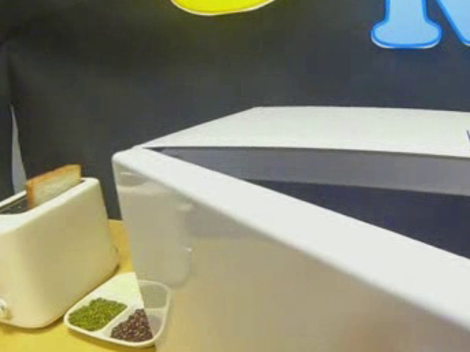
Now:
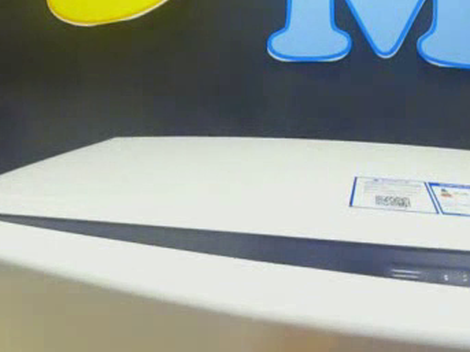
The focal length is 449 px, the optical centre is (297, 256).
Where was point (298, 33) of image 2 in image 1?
[396, 24]
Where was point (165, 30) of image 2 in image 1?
[276, 20]
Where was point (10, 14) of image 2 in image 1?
[127, 4]
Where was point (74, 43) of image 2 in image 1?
[190, 30]
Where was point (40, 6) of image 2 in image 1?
out of view
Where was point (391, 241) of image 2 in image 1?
out of view
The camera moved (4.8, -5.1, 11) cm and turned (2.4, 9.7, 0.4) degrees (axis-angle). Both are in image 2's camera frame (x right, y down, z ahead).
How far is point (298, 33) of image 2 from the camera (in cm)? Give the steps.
In image 1: (396, 24)
Lens distortion: too large to triangulate
Estimated depth ≈ 52.8 cm
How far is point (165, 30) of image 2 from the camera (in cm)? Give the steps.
In image 1: (276, 20)
Lens distortion: too large to triangulate
Estimated depth ≈ 55.4 cm
